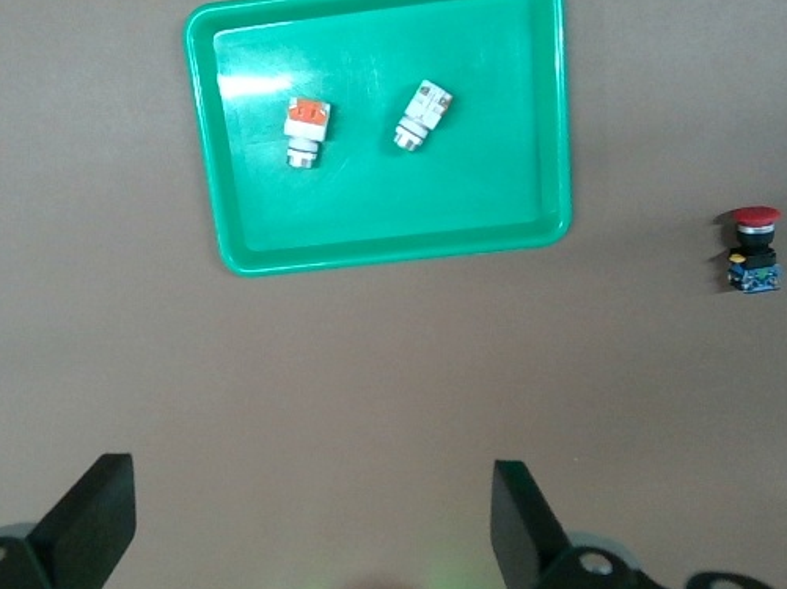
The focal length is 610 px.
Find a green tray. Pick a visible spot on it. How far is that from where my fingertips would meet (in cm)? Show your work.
Where the fingertips would meet: pixel (313, 496), depth ~ 16.4 cm
Green tray: pixel (484, 187), depth ~ 59.2 cm
Ahead = object depth - fingertip depth = 59.2 - 16.4 = 42.8 cm
Right of the fingertips ~ 13.9 cm
Down from the fingertips ~ -13.8 cm
Distance = sqrt(ahead**2 + right**2 + down**2) = sqrt(42.8**2 + 13.9**2 + (-13.8)**2) = 47.1 cm
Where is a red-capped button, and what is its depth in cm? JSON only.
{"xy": [750, 215], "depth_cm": 57.1}
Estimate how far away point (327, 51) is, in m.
0.567
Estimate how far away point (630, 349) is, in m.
0.628
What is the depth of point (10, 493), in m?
0.696
